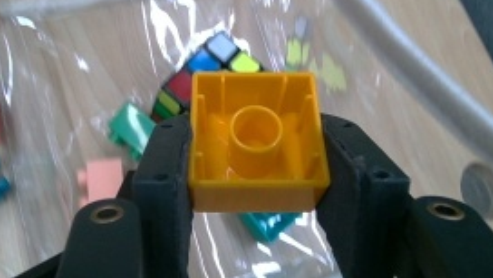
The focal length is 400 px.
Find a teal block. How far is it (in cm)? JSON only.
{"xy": [131, 126], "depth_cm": 23.3}
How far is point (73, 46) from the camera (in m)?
0.27
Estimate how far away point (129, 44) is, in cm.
28.4
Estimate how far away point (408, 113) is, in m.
0.34
